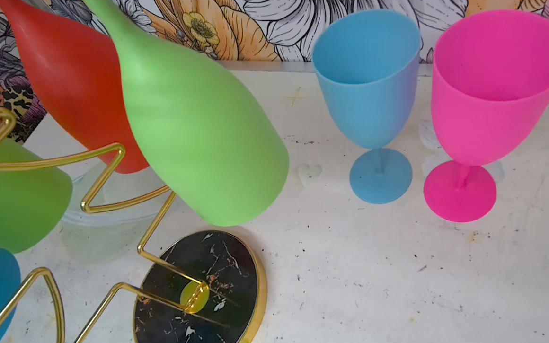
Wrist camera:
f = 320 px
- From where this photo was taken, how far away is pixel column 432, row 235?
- 31.2 centimeters.
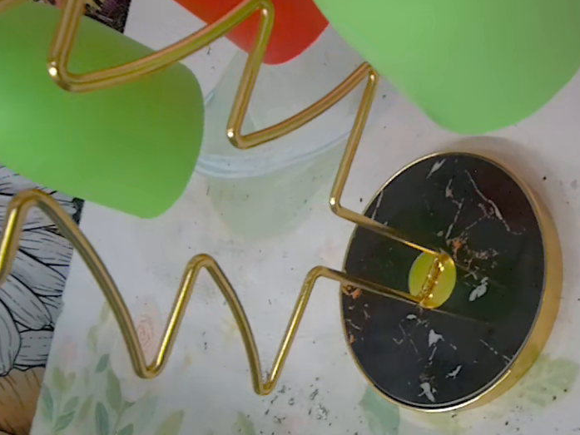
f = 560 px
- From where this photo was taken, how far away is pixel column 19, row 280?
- 77.0 centimeters.
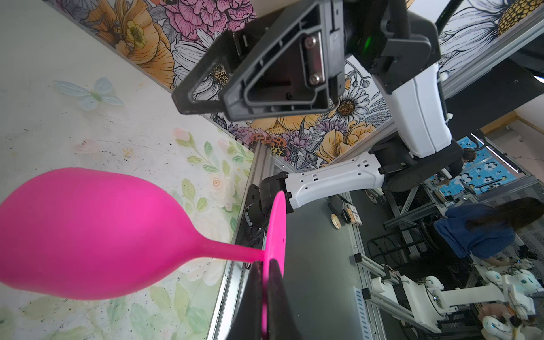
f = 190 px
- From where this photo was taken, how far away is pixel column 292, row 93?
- 14.0 centimeters.
